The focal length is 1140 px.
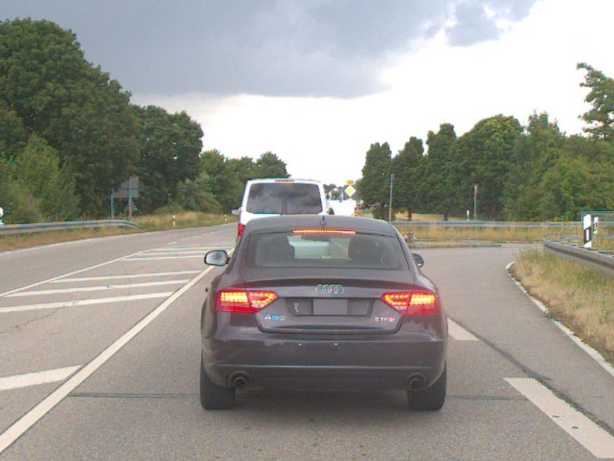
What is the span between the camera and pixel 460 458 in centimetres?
704

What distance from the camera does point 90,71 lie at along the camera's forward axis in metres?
68.8

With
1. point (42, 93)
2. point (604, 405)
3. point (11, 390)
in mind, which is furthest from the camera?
point (42, 93)

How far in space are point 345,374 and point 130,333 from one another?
622 centimetres

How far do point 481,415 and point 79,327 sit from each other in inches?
272

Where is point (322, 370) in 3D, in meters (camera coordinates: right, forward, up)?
(0.11, 7.68, -0.89)

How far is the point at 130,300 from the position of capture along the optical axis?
18.0 metres

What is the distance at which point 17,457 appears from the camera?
6.84 m

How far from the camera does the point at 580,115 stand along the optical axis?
236 feet

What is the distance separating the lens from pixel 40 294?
18.8 meters

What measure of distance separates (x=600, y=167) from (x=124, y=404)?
6290 cm

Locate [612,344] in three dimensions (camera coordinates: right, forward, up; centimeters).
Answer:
(319, 1190, -113)

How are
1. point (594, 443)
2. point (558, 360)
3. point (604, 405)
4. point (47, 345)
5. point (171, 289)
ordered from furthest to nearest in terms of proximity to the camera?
point (171, 289) > point (47, 345) > point (558, 360) > point (604, 405) > point (594, 443)

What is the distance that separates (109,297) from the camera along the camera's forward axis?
1856cm

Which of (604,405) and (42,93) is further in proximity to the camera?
(42,93)

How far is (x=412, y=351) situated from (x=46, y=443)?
244 centimetres

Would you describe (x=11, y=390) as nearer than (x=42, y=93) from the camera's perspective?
Yes

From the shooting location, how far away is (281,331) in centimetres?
764

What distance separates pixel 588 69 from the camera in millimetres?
71583

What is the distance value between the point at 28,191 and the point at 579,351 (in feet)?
146

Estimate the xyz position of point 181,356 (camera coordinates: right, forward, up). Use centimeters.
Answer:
(-125, 1145, -120)

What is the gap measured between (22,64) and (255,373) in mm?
63015
